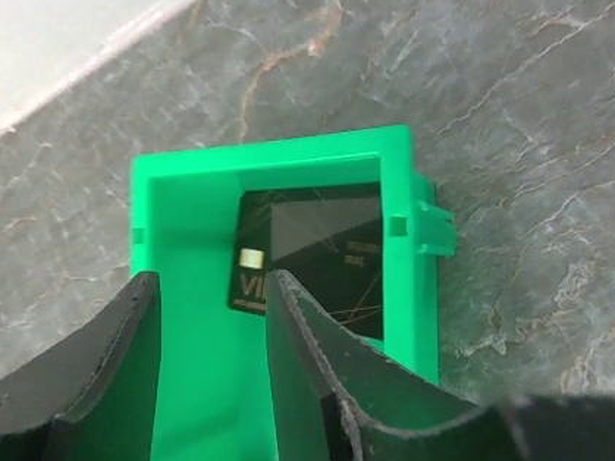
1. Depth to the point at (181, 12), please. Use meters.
0.356 meters
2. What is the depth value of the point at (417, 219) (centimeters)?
22.4 centimeters
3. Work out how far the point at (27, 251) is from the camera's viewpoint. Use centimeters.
39.4 centimeters
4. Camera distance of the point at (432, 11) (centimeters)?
30.0 centimeters
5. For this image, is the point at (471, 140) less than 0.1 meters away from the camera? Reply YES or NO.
NO
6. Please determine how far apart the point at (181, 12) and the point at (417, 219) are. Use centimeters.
21.1 centimeters
